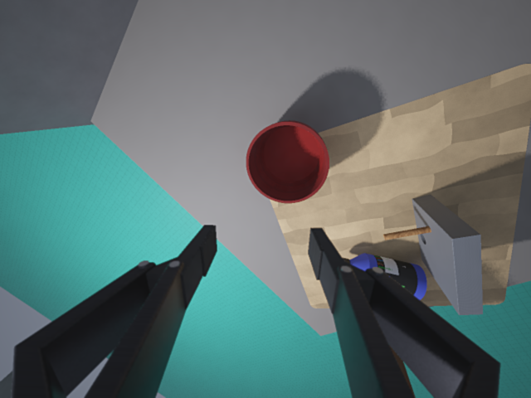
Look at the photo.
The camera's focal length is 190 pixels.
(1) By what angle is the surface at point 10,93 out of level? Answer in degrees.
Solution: Roughly 90°.
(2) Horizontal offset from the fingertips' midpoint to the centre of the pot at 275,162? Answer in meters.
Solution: Roughly 0.007 m.
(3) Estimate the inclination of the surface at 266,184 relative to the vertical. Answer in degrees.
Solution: Roughly 5°.
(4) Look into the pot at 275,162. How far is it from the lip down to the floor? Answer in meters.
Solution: Roughly 0.068 m.
